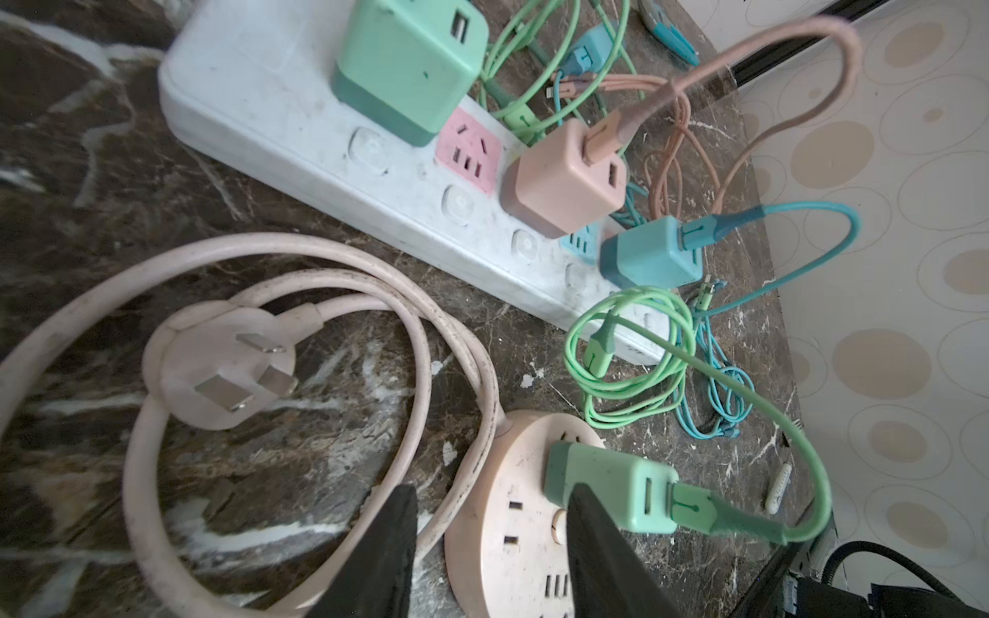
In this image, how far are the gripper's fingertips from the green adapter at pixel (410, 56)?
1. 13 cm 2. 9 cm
1. 13 cm
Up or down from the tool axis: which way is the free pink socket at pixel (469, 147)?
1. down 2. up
2. up
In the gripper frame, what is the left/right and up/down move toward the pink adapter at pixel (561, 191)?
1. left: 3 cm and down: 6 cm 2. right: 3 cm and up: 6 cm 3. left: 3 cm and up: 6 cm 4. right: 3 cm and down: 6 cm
2. right: 3 cm and up: 6 cm
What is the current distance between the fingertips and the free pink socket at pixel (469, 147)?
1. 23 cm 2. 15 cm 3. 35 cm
2. 15 cm
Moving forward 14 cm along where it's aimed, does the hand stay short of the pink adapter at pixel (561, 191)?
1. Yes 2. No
2. No
